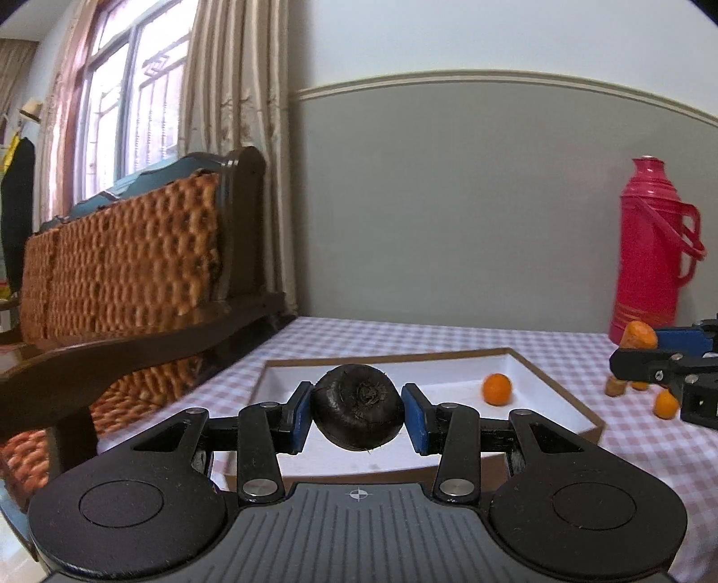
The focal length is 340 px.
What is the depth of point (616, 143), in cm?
49.0
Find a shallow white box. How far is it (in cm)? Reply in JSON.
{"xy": [444, 377], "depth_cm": 42.1}
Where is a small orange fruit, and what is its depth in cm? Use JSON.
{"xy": [497, 385], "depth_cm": 35.9}
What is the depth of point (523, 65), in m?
0.527
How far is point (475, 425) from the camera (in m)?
0.089
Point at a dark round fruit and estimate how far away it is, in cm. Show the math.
Pixel: (357, 407)
Endpoints: (320, 430), (393, 385)
Size in the image = √((393 − 320)² + (430 − 385)²) = 86 px
True size ≈ 3.6 cm
Depth = focal length × true size / size in the image = 340 × 3.6 / 86 = 14.2 cm
